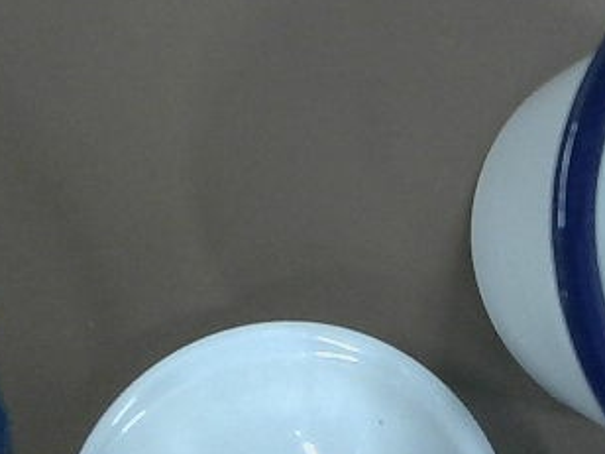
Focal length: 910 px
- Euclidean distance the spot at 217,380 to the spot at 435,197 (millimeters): 72
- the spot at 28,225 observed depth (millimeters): 236
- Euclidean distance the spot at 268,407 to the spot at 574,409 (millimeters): 80
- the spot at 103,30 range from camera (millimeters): 236
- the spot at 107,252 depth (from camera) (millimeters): 236
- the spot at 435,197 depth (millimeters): 237
